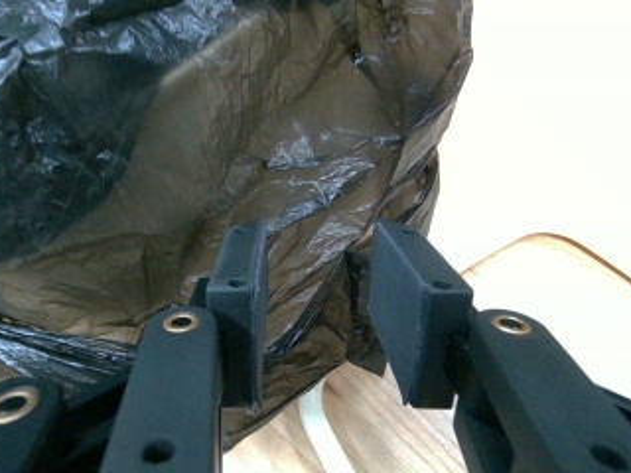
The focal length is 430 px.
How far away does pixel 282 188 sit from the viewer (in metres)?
0.100

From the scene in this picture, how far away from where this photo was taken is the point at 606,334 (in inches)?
7.62

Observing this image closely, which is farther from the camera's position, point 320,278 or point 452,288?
point 320,278

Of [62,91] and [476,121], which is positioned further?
[476,121]

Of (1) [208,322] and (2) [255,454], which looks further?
(2) [255,454]

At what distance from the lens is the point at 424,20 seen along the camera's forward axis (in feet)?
0.326

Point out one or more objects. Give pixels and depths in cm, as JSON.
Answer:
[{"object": "light wooden board", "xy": [551, 296], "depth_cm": 20.6}]

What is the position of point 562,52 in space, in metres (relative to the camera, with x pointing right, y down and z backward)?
(0.162, -0.121, -0.295)

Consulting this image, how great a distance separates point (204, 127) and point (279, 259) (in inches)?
1.45

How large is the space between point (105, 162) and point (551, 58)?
30.6 cm

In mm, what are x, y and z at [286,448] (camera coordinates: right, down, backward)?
(-12, 90, -181)

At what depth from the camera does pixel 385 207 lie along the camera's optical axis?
12.2cm

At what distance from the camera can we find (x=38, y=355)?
99 mm

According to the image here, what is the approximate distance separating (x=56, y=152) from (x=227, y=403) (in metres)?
0.058

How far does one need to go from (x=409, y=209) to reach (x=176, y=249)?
0.246 feet

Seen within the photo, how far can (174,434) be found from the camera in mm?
48

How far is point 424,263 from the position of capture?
0.083 meters

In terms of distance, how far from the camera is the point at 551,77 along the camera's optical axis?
0.284 meters
